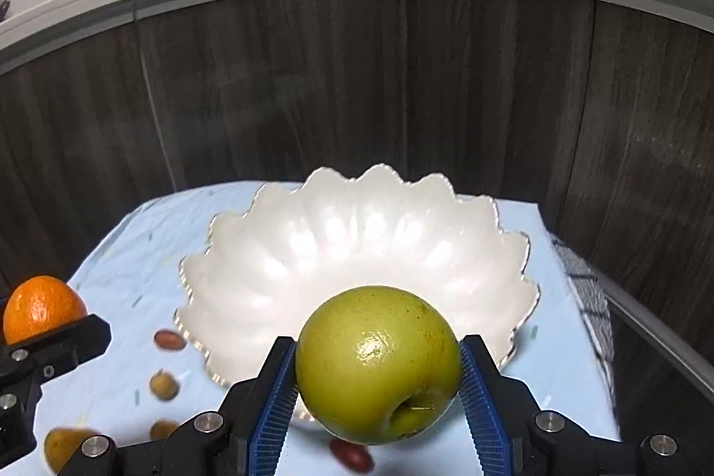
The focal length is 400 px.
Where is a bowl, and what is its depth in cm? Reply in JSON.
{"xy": [255, 274], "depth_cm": 36.8}
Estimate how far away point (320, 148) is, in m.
0.698
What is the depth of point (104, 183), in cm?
53.5
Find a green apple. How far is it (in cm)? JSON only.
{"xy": [378, 365], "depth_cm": 9.4}
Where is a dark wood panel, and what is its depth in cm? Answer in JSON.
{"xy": [697, 196], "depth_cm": 28.9}
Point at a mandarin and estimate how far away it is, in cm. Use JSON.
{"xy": [43, 306], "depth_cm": 12.0}
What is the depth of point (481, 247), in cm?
35.5
